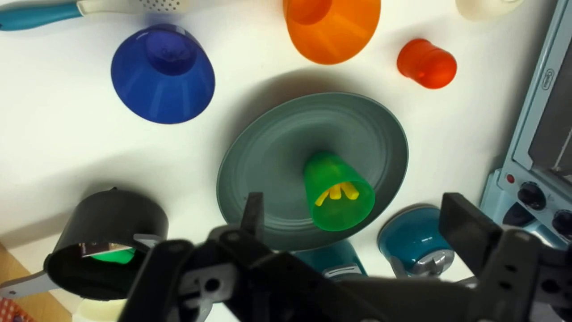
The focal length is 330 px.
1. The spot at 527,192 is how far from the camera? A rough figure will do.
approx. 46 cm
2. Which is nearer to us in this shot, the spot at 109,175 or the spot at 558,244?
the spot at 109,175
3. Distance from the spot at 109,175 to the spot at 558,244? A rough figure will do.
approx. 59 cm
4. Give me the depth of the spot at 162,199. A rough figure will do.
approx. 42 cm
